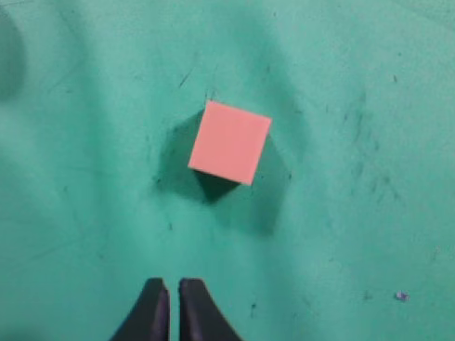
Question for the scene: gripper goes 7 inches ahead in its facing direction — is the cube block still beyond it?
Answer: No.
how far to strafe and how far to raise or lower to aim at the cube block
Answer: Right 1.1 inches; up 0.1 inches.
